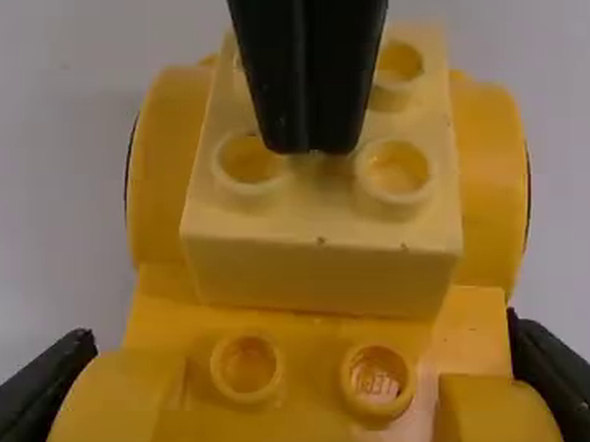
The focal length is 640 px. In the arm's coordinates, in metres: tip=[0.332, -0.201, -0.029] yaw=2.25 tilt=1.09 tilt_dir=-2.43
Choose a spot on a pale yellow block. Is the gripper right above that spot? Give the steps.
Pale yellow block: pixel (321, 271)
Going straight down, the gripper lands at: (301, 360)
Gap right in the picture: about 0.004 m
Gap up in the picture: about 0.002 m
Picture right, in the arm's axes = (cos(yaw), sin(yaw)) = (cos(2.25), sin(2.25)) = (-0.628, 0.778)
Picture up, in the arm's axes = (-sin(yaw), cos(yaw)) = (-0.778, -0.628)
Move = gap right * picture right + gap up * picture up = 0.004 * (-0.628, 0.778) + 0.002 * (-0.778, -0.628) = (-0.004, 0.002) m
New position = tip + move = (0.332, -0.201) + (-0.004, 0.002) = (0.328, -0.199) m
Length of the move = sqrt((-0.004)^2 + 0.002^2) = 0.004 m
Lined up (within 0.02 m)? 0.004 < 0.02, so yes
